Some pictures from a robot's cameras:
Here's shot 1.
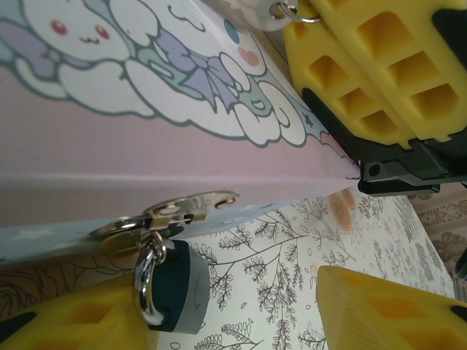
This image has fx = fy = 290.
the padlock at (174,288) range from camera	3.1 in
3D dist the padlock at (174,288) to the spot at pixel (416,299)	2.4 in
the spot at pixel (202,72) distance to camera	2.5 in
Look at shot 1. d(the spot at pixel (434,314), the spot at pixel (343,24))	2.8 in
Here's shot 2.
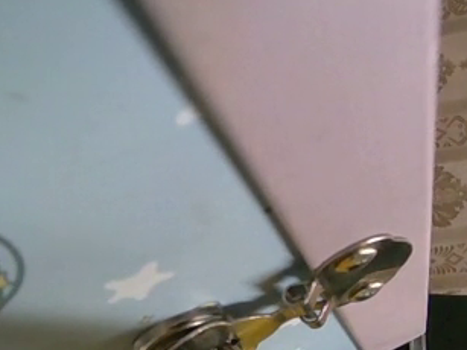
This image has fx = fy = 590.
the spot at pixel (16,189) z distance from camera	1.7 in
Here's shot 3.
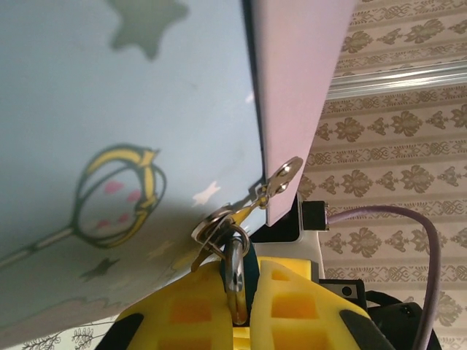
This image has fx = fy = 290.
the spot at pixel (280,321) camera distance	2.4 in
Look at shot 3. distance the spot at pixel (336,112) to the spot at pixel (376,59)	5.9 in
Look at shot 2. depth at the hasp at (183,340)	2.9 in
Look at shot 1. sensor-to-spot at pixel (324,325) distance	3.5 in
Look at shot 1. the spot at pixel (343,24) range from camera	2.7 in
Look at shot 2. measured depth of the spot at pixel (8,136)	1.6 in
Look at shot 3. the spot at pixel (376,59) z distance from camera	26.2 in
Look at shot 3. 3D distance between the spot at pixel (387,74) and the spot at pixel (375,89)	1.7 in
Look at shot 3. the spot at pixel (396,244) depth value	25.2 in
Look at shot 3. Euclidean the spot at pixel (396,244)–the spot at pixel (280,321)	27.2 in
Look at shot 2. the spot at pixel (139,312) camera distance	2.7 in
